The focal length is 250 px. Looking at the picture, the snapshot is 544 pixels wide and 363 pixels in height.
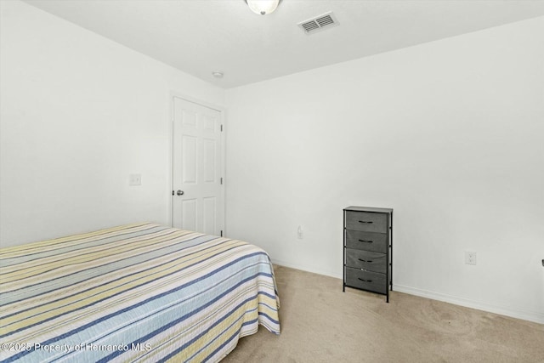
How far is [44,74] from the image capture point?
77.9 inches

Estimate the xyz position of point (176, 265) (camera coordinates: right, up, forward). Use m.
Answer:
(-0.53, -0.46, 1.38)

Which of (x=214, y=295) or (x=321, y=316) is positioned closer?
(x=214, y=295)

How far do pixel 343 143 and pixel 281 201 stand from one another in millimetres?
1049

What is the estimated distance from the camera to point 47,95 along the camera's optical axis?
1.99 meters

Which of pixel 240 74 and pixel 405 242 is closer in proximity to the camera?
pixel 405 242

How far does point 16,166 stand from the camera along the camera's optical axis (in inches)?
72.6

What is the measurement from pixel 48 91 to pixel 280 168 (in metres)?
2.32

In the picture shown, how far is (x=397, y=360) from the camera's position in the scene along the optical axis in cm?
157

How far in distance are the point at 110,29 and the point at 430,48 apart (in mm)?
2907

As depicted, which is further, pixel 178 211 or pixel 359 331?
pixel 178 211

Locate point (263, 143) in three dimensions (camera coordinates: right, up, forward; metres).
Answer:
(-0.12, 0.51, 3.36)

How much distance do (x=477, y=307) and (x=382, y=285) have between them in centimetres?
79

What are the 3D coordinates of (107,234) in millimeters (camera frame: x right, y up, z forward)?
(-1335, -428, 2041)

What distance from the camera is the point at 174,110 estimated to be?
2973 millimetres

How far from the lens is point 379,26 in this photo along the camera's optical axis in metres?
2.12

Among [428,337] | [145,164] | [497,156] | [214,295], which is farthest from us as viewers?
[145,164]

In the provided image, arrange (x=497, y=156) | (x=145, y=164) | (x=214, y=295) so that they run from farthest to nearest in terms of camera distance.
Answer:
1. (x=145, y=164)
2. (x=497, y=156)
3. (x=214, y=295)

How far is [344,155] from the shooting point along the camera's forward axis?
9.11 feet

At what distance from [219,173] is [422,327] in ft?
9.33

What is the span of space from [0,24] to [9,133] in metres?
0.76

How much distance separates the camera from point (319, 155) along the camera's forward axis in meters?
2.94

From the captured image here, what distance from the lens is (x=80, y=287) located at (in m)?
1.11
